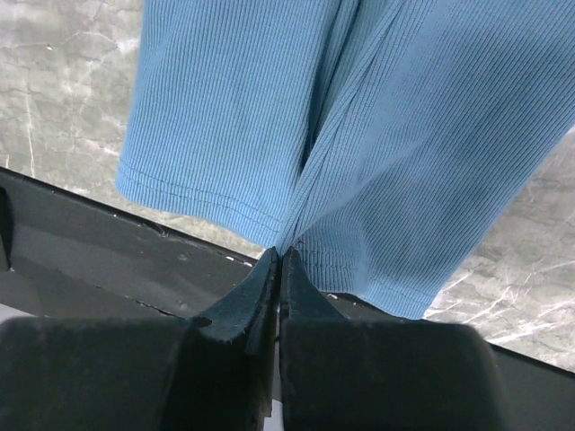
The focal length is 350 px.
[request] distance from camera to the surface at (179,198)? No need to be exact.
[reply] ~7 inches
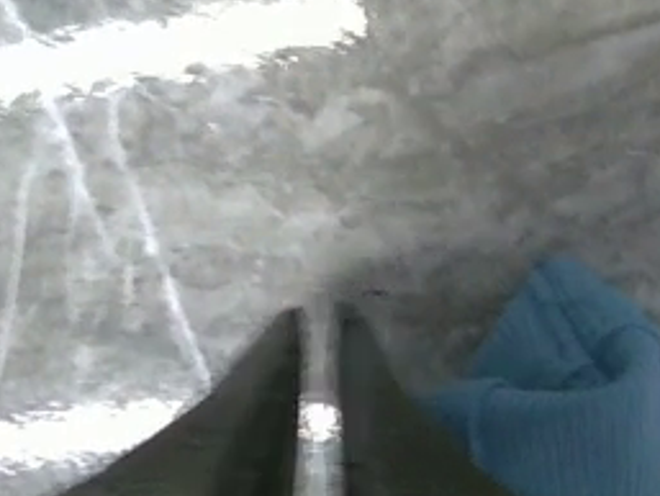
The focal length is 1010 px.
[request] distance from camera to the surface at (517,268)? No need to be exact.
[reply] ~6 inches
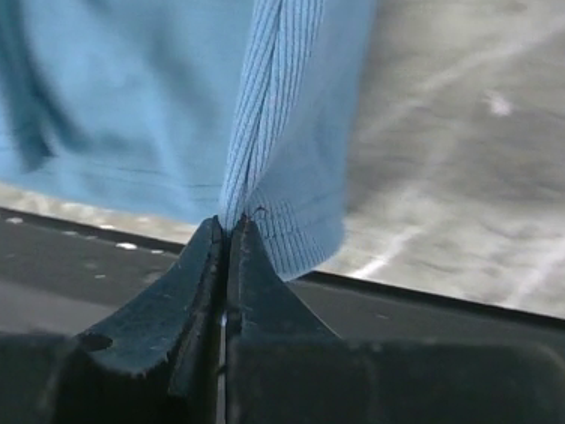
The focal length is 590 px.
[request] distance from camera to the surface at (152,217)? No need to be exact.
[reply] ~9 inches
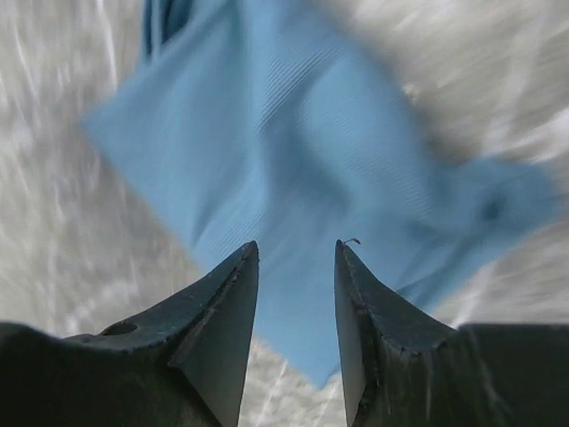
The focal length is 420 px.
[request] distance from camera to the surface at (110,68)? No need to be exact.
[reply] ~11 inches
